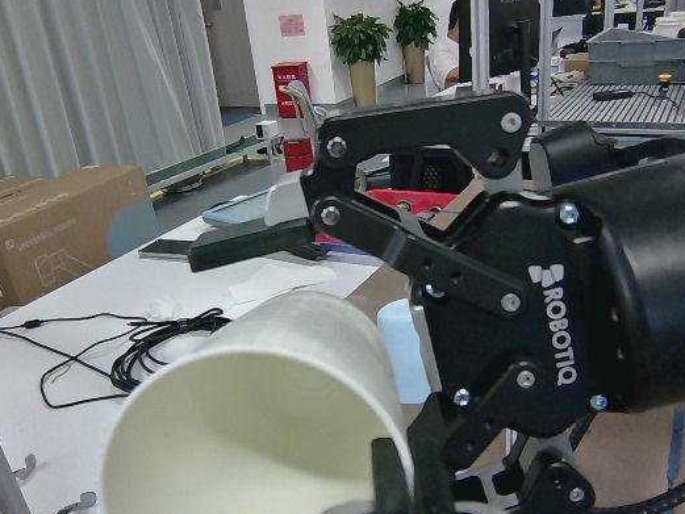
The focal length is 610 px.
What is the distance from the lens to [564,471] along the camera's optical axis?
0.638 feet

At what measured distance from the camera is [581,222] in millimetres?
172

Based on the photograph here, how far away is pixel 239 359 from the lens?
0.21 metres

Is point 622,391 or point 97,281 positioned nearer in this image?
point 622,391

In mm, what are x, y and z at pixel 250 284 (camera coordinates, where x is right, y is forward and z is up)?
(-181, 1213, -55)

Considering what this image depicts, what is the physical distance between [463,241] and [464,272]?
11mm

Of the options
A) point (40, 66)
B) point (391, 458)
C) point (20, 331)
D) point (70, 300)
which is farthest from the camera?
point (40, 66)

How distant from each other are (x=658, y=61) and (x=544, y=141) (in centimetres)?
221.3

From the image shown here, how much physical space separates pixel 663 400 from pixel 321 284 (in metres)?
1.03

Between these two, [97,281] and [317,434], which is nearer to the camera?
[317,434]

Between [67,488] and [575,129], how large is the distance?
0.74 meters

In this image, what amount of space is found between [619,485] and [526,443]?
1.429 feet

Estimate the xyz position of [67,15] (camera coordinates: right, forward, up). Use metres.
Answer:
(-1.625, 3.678, 1.434)

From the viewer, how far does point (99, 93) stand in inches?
154.06

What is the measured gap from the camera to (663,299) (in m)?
0.15

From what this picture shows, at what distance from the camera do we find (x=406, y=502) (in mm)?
127

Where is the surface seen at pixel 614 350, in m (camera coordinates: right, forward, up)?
(0.077, 0.169, -0.026)

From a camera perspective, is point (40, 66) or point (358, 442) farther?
point (40, 66)

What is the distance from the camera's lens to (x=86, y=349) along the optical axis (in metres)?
1.06

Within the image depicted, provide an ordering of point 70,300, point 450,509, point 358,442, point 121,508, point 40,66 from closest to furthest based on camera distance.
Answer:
point 450,509
point 121,508
point 358,442
point 70,300
point 40,66

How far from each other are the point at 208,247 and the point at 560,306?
0.341ft

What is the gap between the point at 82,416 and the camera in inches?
34.84

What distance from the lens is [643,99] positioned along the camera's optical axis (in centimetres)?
195.2
